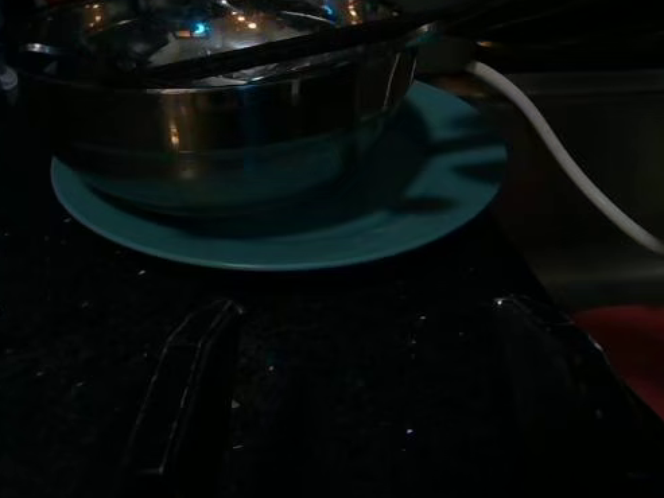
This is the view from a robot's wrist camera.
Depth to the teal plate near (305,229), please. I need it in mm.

about 224 millimeters

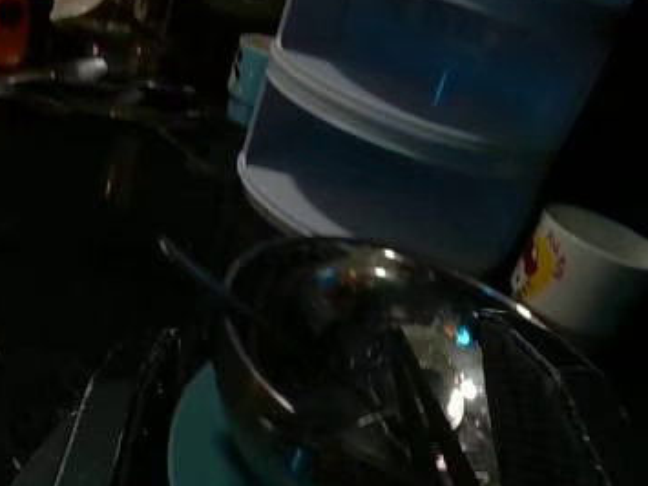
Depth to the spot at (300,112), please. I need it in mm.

about 525 millimeters

